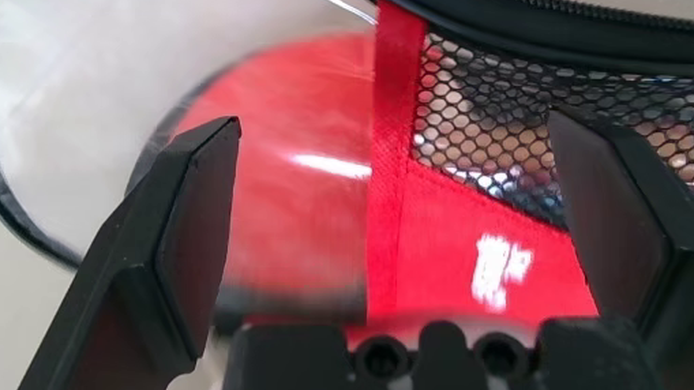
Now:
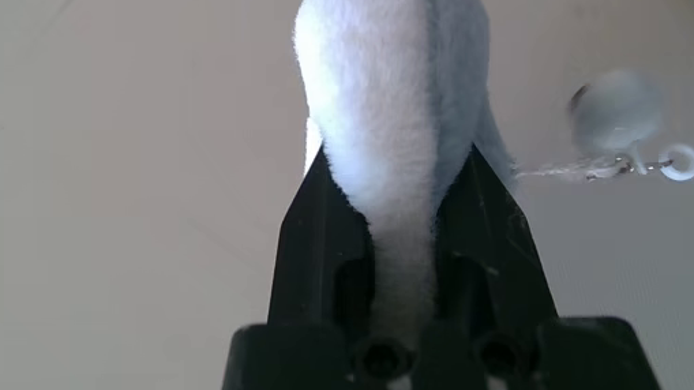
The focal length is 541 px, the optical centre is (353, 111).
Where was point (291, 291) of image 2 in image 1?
on the gripper
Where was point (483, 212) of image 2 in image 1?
on the gripper
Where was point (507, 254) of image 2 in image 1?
on the gripper
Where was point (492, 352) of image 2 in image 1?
on the gripper
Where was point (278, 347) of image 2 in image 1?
on the gripper
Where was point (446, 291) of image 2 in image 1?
on the gripper
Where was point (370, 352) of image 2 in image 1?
on the gripper
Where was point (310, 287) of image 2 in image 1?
on the gripper
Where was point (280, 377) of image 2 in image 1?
on the gripper
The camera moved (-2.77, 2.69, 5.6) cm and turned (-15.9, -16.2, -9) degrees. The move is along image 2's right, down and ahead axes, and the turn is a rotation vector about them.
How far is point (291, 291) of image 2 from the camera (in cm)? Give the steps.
In image 1: it moves with the camera, so can't triangulate
Depth ~ 7.8 cm
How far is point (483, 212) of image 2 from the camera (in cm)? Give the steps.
In image 1: it moves with the camera, so can't triangulate
Depth ~ 8.9 cm
